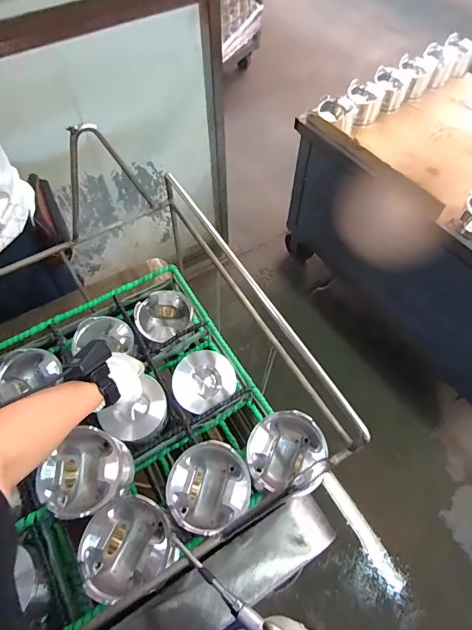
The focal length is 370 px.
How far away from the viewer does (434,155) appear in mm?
1154

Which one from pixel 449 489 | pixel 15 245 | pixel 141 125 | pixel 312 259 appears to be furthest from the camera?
pixel 312 259

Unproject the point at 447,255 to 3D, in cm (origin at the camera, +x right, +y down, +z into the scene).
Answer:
(67.0, -18.7, 116.5)

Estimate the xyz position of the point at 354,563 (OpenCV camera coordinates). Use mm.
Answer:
(374, 781, 1155)

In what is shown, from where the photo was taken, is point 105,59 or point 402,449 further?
point 402,449

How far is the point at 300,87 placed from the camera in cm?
235.1

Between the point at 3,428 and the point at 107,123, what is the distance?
93.0cm

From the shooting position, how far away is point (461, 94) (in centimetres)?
126.1

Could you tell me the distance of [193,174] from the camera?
53.26 inches

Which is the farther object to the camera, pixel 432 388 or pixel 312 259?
pixel 312 259

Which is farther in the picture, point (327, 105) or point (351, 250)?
point (351, 250)

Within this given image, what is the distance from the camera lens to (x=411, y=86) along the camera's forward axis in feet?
4.102

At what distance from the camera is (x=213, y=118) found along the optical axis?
121.1cm

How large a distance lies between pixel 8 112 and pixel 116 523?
2.948 feet

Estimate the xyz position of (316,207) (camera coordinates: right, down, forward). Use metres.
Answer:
(0.310, -0.418, 1.421)

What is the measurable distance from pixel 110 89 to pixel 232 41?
1644mm

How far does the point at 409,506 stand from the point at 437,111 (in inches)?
53.10

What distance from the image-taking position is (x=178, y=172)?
4.301ft

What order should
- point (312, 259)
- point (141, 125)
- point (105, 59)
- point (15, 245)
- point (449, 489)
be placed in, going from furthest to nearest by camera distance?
point (312, 259) > point (449, 489) > point (141, 125) > point (105, 59) > point (15, 245)

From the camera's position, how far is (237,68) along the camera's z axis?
95.01 inches

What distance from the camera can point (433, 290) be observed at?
124.6 cm

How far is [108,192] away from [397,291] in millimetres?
1071

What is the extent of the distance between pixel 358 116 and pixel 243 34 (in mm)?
1539
